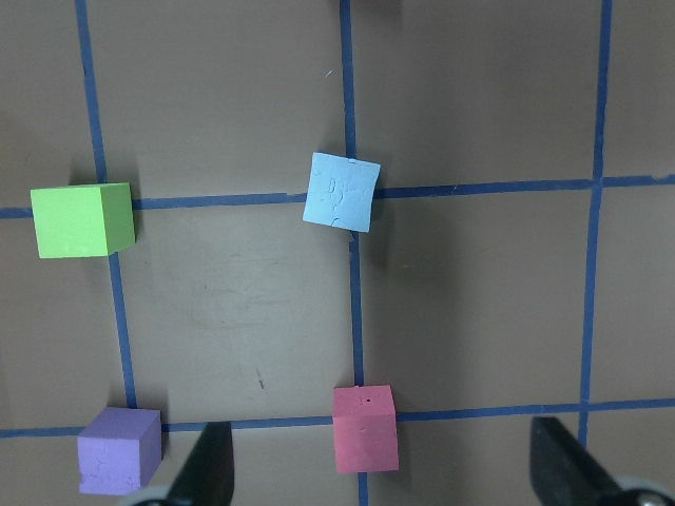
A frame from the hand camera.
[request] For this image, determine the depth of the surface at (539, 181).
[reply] approximately 48.0 cm
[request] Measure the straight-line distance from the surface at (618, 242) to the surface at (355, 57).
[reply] approximately 31.8 cm
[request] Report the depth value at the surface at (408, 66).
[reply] approximately 45.4 cm
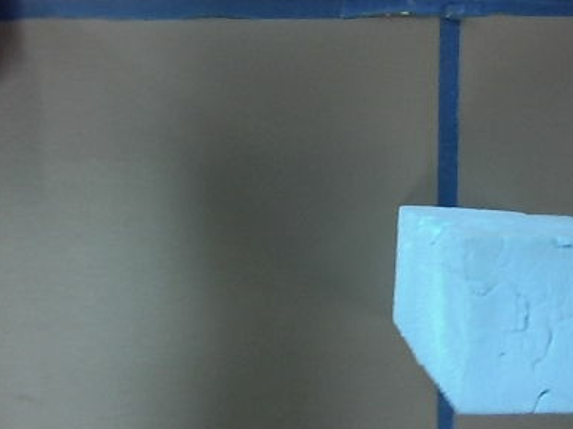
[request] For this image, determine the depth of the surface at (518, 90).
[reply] approximately 31.9 cm
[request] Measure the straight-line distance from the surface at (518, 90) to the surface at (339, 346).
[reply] approximately 15.2 cm
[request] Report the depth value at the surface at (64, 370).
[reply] approximately 35.1 cm
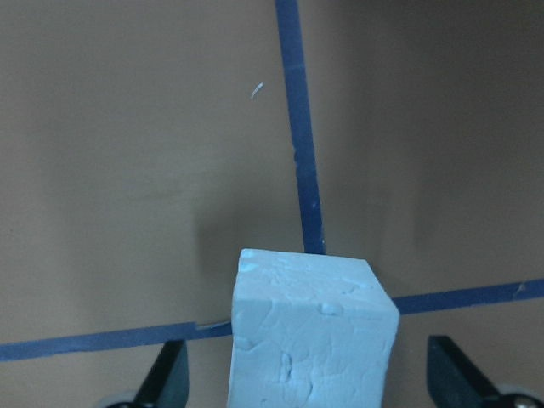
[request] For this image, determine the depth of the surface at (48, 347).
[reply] approximately 21.9 cm
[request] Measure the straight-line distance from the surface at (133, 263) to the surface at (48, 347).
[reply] approximately 7.0 cm
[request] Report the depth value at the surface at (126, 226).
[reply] approximately 20.5 cm
